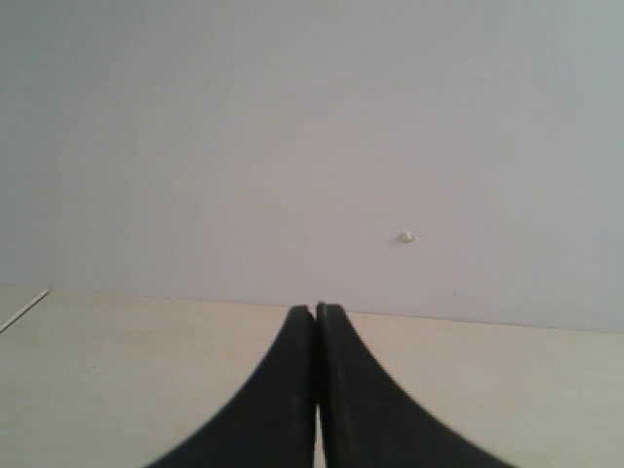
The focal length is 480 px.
Let me know how far beyond the point at column 28, row 392 the point at column 26, row 204 sits along the viewing direction. Answer: 0.177 metres
If you stretched a string from the point at column 102, row 15 straight to the point at column 28, row 392, how long would it be? Answer: 0.437 metres
Camera-to-point at column 418, row 105 range? Answer: 0.603 metres
How far away does the point at column 180, row 393 sit from the point where this was shot? Answer: 0.528 metres
When you look at this photo, can you tell me which of the two, the point at column 323, row 342 or the point at column 102, row 15, is positioned farther away from the camera that took it? Answer: The point at column 102, row 15
Please report the distance between the lens and the point at column 329, row 173. Answer: 0.645 metres
In the actual world, the point at column 329, row 173 is how far from the point at column 323, row 342? Answer: 0.555 metres
distance the point at column 26, row 204 and the point at column 180, row 393 Answer: 0.373 metres
